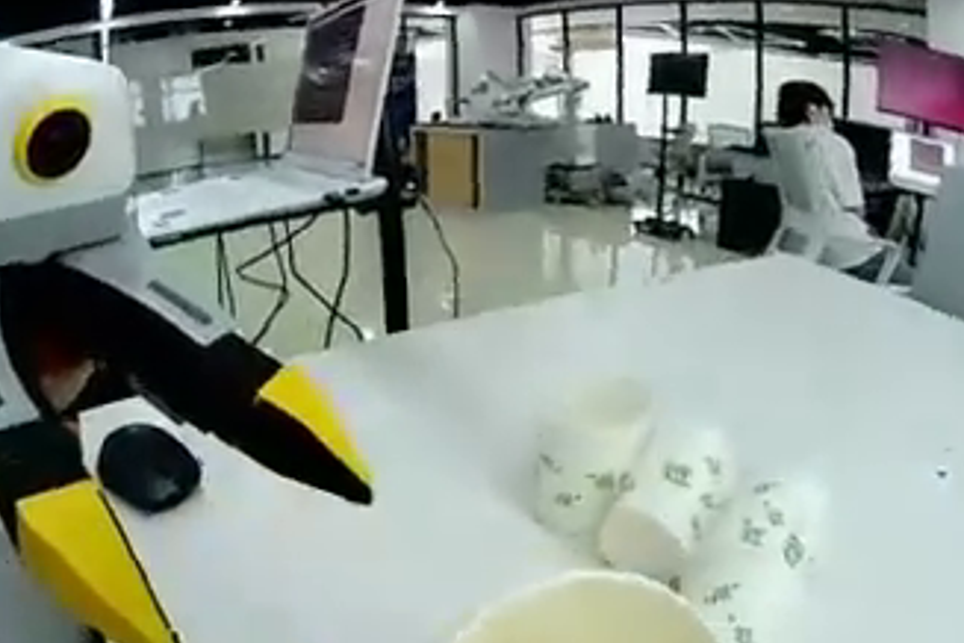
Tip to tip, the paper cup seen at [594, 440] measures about 10 cm.
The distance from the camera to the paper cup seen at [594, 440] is 33 cm.
